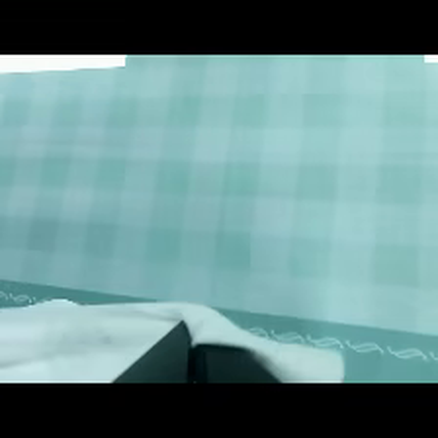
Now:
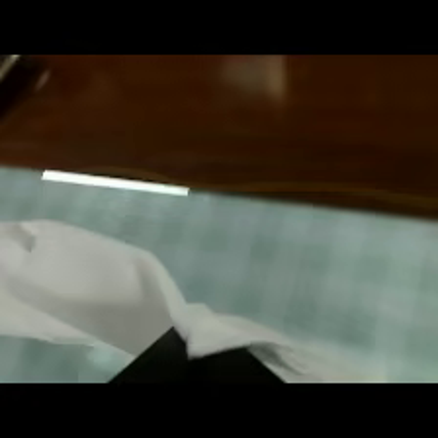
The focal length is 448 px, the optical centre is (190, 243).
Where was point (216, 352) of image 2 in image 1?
on the gripper
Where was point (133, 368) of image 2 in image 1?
on the gripper
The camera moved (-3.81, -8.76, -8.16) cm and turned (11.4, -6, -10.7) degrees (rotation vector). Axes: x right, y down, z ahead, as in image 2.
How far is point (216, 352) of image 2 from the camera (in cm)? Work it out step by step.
Same point in image 1: it moves with the camera, so can't triangulate
Depth by eye ≈ 15.4 cm
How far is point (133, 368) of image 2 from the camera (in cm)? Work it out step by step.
Same point in image 1: it moves with the camera, so can't triangulate
Depth by eye ≈ 14.0 cm
